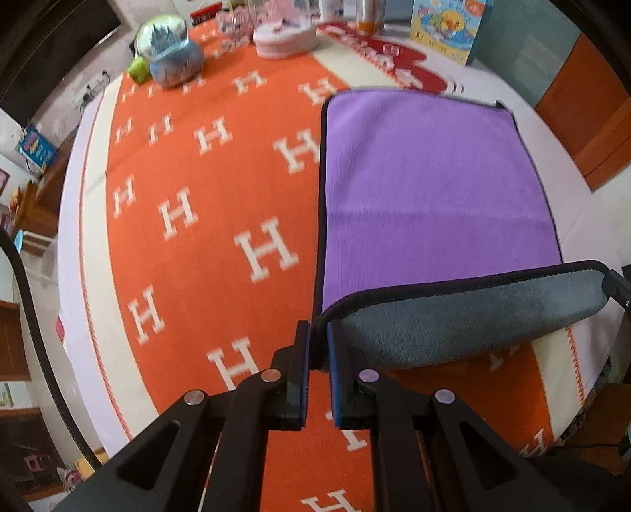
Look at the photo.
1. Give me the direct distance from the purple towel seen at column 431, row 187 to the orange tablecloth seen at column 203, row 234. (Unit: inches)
Close to 8.9 in.
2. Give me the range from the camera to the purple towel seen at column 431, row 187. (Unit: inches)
8.4 in from the camera.
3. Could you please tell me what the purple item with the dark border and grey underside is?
A cloth or towel
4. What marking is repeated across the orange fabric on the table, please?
White letter H shapes
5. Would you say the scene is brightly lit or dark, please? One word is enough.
Bright
